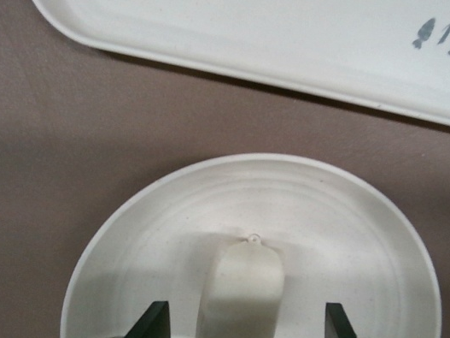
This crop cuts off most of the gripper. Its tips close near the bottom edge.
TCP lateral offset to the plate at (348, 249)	right by 5.5 cm
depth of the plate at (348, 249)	18.3 cm
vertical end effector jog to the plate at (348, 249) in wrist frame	up by 3.4 cm
